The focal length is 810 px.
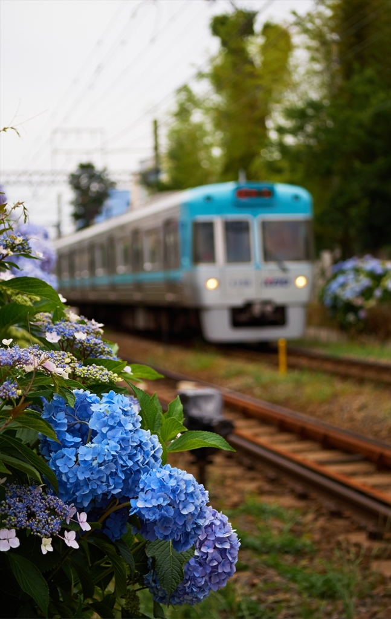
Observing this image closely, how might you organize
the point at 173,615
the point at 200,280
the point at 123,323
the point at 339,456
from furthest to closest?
1. the point at 123,323
2. the point at 200,280
3. the point at 339,456
4. the point at 173,615

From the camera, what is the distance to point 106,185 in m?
23.4

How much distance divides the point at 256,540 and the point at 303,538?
0.96ft

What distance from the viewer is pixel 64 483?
1.70 metres

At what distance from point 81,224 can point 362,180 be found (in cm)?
1078

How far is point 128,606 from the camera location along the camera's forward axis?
1.90 m

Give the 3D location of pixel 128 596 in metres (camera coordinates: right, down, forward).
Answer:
(-0.16, 0.68, 1.90)

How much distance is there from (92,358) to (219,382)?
29.2 feet

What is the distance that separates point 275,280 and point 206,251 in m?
1.32

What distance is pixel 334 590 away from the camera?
372cm

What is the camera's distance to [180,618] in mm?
3514

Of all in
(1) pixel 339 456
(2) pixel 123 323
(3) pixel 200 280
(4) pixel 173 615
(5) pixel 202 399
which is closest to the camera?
(4) pixel 173 615

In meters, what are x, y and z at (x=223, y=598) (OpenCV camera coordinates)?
(0.13, 1.32, 3.70)

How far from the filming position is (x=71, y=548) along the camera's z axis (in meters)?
1.75

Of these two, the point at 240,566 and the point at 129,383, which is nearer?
the point at 129,383

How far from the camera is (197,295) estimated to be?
13711mm

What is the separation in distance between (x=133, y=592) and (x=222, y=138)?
3470 cm

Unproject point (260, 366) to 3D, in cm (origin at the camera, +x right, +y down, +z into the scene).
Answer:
(96, 85, 1201)

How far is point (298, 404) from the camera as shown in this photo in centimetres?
886

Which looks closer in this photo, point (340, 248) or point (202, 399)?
point (202, 399)

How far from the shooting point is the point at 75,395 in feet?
5.83

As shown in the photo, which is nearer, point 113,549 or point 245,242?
point 113,549

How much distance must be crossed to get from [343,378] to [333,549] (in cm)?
606
